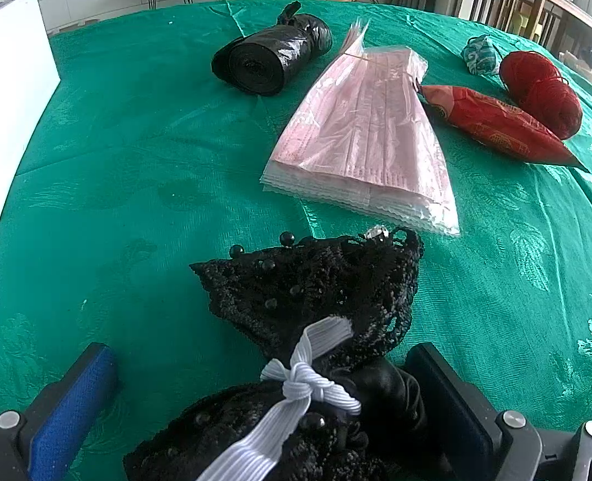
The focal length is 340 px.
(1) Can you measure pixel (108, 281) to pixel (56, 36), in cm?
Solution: roughly 45.6cm
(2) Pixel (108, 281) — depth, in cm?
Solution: roughly 12.4cm
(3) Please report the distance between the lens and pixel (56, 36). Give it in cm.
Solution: roughly 33.1cm
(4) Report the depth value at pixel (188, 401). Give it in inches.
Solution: roughly 3.9in
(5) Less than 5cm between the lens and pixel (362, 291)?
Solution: no
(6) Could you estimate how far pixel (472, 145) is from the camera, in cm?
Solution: roughly 20.2cm
